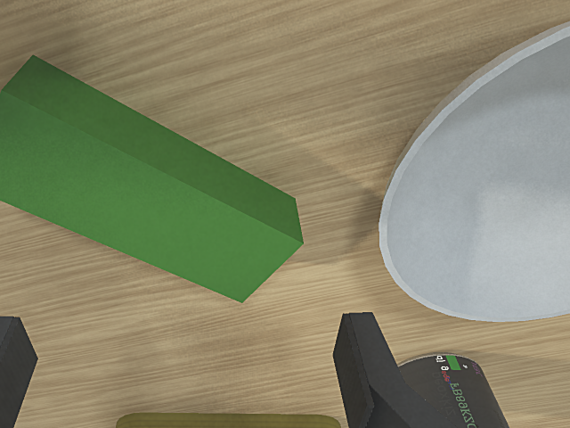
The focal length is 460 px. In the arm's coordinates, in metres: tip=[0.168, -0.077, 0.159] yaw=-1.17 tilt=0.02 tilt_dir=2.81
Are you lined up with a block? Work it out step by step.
Block: pixel (132, 184)
Where the gripper would land: (202, 131)
Error right in the picture ≈ -0.025 m
Error up in the picture ≈ -0.005 m
Picture right, in the arm's axes = (cos(yaw), sin(yaw)) = (cos(-1.17), sin(-1.17)) = (0.390, -0.921)
Picture up, in the arm's axes = (-sin(yaw), cos(yaw)) = (0.921, 0.390)
Move = error right × picture right + error up × picture up = -0.025 × (0.390, -0.921) + (-0.005) × (0.921, 0.390) = (-0.014, 0.021) m
New position = tip + move = (0.168, -0.077) + (-0.014, 0.021) = (0.154, -0.056) m
Distance to move = √((-0.014)² + 0.021²) = 0.025 m
Lined up (within 0.02 m)? 0.025 ≥ 0.02, so no
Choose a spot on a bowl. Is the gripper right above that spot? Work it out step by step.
Bowl: pixel (508, 185)
Where the gripper would land: (202, 131)
Error right in the picture ≈ 0.136 m
Error up in the picture ≈ -0.026 m
Picture right, in the arm's axes = (cos(yaw), sin(yaw)) = (cos(-1.17), sin(-1.17)) = (0.390, -0.921)
Picture up, in the arm's axes = (-sin(yaw), cos(yaw)) = (0.921, 0.390)
Move = error right × picture right + error up × picture up = 0.136 × (0.390, -0.921) + (-0.026) × (0.921, 0.390) = (0.029, -0.135) m
New position = tip + move = (0.168, -0.077) + (0.029, -0.135) = (0.197, -0.212) m
Distance to move = √(0.029² + (-0.135)²) = 0.138 m
Lined up (within 0.02 m)? 0.138 ≥ 0.02, so no
